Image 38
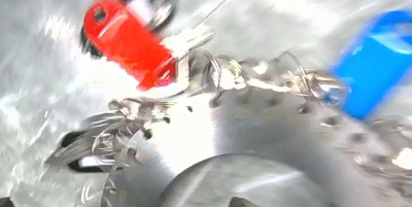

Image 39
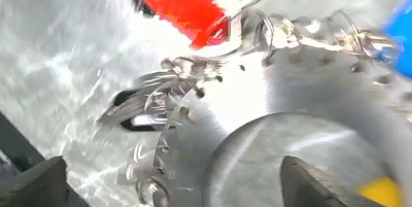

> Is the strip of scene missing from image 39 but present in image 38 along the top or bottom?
top
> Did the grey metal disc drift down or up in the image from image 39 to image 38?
down
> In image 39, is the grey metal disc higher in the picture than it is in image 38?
yes
